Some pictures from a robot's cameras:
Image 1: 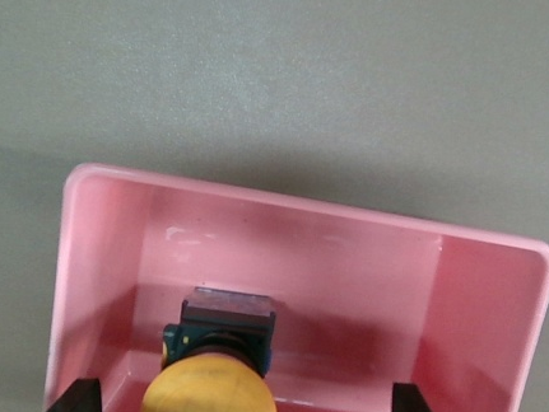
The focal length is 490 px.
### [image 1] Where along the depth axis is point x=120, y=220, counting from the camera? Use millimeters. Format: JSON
{"estimate_mm": 174}

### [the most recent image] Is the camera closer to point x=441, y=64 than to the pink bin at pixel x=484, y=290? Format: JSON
{"estimate": false}

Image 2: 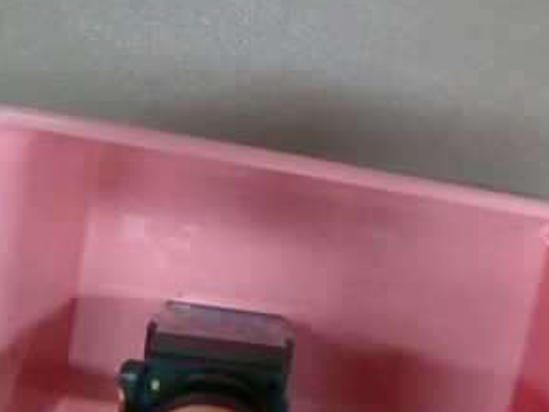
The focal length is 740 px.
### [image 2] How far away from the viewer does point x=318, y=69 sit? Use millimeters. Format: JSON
{"estimate_mm": 195}

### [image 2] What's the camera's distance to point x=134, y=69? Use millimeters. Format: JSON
{"estimate_mm": 195}

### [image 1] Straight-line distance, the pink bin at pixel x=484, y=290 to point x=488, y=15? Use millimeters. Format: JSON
{"estimate_mm": 113}

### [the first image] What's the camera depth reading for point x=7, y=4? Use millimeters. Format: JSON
{"estimate_mm": 196}

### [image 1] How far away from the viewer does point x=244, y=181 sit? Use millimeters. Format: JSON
{"estimate_mm": 207}

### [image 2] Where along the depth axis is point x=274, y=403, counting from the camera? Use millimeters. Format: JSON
{"estimate_mm": 158}

